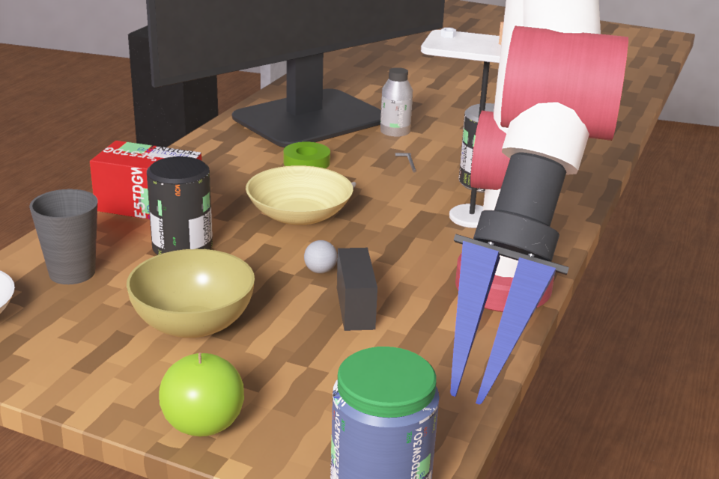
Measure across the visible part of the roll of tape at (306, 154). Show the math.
True span ≈ 6.9 cm
Opposite edges: (283, 152), (329, 156)
Span in the image = √((329 − 283)² + (156 − 152)²) = 46 px
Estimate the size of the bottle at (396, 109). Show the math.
True span ≈ 10.7 cm
Opposite edges: (395, 136), (398, 68)
Span in the image = √((398 − 395)² + (136 − 68)²) = 68 px
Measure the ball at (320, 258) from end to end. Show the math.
True span ≈ 3.9 cm
Opposite edges: (320, 240), (320, 273)
Span in the image = 273 − 240 = 33 px
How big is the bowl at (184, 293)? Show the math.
True span ≈ 13.5 cm
Opposite edges: (128, 293), (252, 293)
Span in the image = 252 − 128 = 124 px
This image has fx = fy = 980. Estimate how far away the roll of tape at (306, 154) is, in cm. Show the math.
Distance from the camera = focal length × true span ÷ span in the image = 980 × 6.9 ÷ 46 = 147.0 cm
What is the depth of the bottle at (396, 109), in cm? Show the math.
Distance from the camera = focal length × true span ÷ span in the image = 980 × 10.7 ÷ 68 = 154.2 cm
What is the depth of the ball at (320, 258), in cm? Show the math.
Distance from the camera = focal length × true span ÷ span in the image = 980 × 3.9 ÷ 33 = 115.8 cm
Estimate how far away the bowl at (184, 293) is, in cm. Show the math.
Distance from the camera = focal length × true span ÷ span in the image = 980 × 13.5 ÷ 124 = 106.7 cm
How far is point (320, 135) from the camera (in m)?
1.533
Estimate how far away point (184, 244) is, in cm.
117.8
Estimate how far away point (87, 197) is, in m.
1.143
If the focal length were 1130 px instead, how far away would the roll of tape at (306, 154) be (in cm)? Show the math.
Distance from the camera = focal length × true span ÷ span in the image = 1130 × 6.9 ÷ 46 = 169.5 cm
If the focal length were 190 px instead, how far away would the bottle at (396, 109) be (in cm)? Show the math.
Distance from the camera = focal length × true span ÷ span in the image = 190 × 10.7 ÷ 68 = 29.9 cm
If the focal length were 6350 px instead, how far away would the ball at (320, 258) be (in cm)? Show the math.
Distance from the camera = focal length × true span ÷ span in the image = 6350 × 3.9 ÷ 33 = 750.5 cm
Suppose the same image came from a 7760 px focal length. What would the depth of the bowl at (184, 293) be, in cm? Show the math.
Distance from the camera = focal length × true span ÷ span in the image = 7760 × 13.5 ÷ 124 = 844.8 cm
